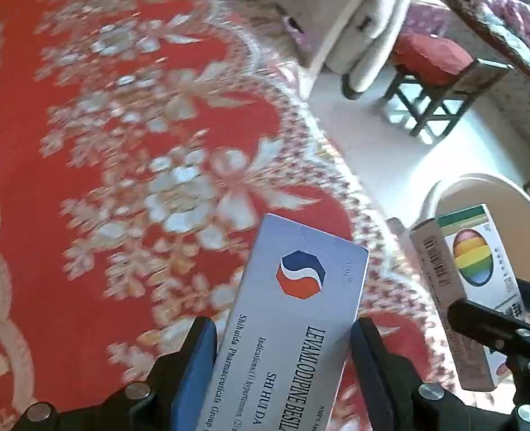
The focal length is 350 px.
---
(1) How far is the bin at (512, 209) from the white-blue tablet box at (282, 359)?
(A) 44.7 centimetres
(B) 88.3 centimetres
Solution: A
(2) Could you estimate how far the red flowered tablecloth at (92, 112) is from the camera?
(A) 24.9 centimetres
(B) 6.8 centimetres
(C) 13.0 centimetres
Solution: A
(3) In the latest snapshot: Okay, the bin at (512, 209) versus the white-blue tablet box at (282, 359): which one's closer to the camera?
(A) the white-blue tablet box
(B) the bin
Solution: A
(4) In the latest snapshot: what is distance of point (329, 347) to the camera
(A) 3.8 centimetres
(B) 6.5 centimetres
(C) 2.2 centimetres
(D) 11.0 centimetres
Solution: D
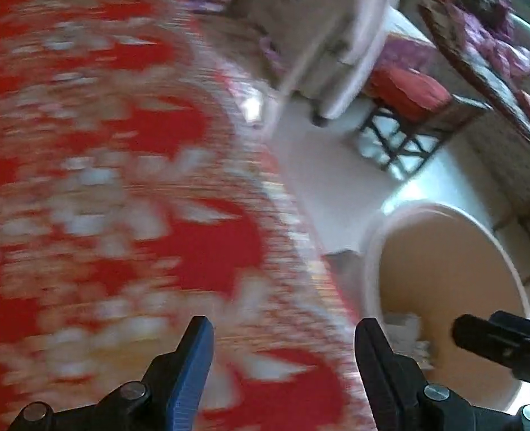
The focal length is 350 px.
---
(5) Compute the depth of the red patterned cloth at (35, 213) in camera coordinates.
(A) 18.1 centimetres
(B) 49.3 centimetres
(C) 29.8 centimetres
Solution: A
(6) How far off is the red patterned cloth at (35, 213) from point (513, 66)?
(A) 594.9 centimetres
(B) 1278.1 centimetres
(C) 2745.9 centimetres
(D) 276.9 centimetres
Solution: D
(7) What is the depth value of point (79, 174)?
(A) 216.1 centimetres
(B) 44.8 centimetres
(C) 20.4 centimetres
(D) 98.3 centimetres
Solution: C
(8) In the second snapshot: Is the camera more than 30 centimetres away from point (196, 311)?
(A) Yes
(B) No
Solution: B
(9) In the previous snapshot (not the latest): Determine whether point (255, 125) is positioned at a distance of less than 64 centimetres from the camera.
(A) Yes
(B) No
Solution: A
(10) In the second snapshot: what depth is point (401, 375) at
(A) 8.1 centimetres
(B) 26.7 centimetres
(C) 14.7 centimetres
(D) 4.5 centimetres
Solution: A
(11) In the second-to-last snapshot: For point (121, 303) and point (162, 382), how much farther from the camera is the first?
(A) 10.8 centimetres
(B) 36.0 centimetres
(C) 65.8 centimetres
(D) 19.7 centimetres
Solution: A
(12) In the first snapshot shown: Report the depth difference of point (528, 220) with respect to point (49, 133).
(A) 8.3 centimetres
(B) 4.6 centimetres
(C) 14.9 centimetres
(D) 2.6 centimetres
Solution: C
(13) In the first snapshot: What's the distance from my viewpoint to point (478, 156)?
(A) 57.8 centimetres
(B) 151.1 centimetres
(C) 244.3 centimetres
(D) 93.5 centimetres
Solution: B
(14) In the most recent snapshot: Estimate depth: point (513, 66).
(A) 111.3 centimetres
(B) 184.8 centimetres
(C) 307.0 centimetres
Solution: B
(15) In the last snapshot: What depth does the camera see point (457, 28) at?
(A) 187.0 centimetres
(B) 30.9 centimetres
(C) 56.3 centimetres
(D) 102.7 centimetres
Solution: A
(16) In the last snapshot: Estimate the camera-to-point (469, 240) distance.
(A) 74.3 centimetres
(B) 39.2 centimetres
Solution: B
